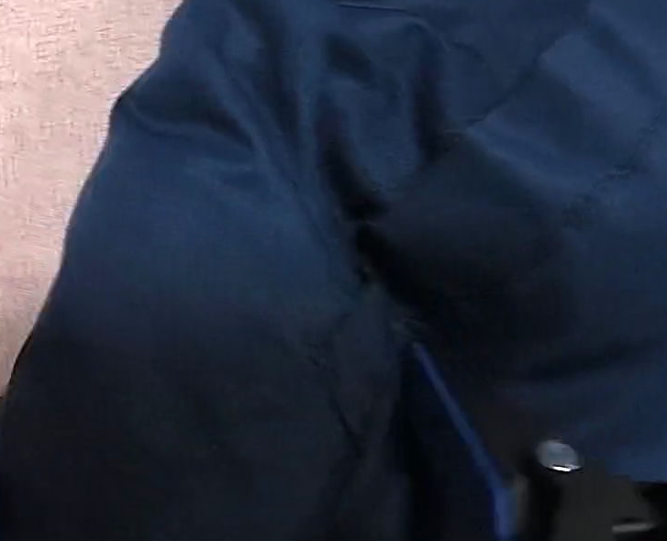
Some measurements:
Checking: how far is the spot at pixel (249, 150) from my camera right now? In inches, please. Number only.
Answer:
4.3
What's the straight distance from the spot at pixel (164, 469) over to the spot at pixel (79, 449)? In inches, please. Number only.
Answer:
0.6
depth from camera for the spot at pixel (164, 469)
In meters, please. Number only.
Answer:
0.087
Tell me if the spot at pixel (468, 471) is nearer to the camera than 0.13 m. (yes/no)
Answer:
yes
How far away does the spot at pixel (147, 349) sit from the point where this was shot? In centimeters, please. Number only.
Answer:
9.3
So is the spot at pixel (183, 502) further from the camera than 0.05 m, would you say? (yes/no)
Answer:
yes
